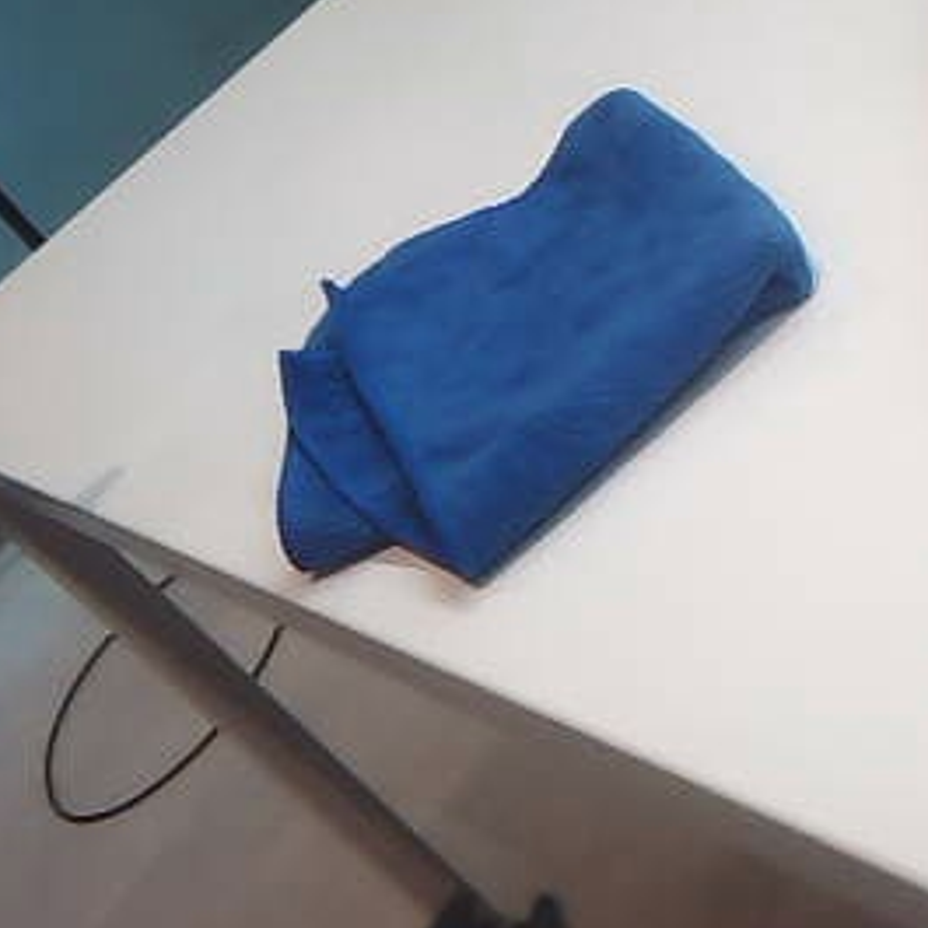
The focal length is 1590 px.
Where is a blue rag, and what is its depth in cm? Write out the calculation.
Position in the image: (471, 383)
Edges: (280, 540), (719, 158)
Apparent span = sqrt((719 - 280)^2 + (540 - 158)^2) = 582 px
Physical span ≈ 16.6 cm
Distance = focal length * physical span / apparent span = 1590 * 16.6 / 582 = 45.4 cm
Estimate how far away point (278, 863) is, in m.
1.578
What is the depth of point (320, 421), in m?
0.481
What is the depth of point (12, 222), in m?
2.694
